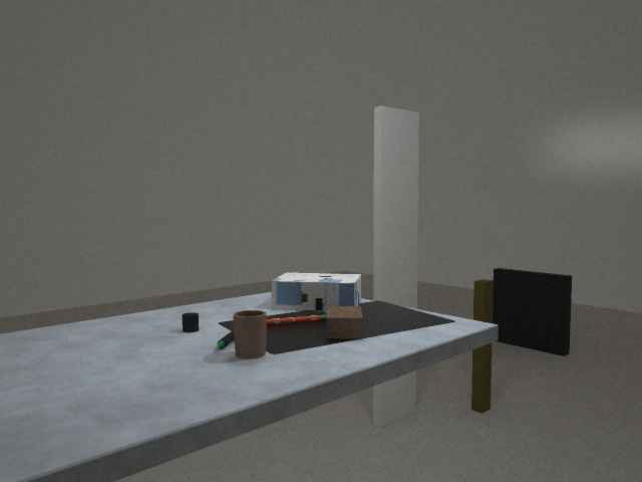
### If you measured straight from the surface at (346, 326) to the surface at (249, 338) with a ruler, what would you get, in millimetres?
About 173 mm.

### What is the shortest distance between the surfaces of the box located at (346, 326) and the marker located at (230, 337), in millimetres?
About 139 mm.

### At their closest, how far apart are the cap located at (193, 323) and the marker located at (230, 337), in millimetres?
About 74 mm.

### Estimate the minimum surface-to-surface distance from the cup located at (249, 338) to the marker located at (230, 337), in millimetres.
About 26 mm.

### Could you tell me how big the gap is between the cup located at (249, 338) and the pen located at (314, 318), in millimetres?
About 140 mm.

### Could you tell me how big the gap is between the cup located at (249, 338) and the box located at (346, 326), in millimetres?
About 112 mm.

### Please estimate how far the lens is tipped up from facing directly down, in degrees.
About 85°.

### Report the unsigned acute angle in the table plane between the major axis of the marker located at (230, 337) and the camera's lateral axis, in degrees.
About 80°.

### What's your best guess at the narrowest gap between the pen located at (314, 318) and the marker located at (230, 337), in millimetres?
About 66 mm.

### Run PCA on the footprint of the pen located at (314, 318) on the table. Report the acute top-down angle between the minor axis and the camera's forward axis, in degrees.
About 18°.

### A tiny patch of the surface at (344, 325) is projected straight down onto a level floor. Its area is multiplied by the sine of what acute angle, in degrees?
About 0°.

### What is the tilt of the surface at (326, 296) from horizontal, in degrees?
About 90°.

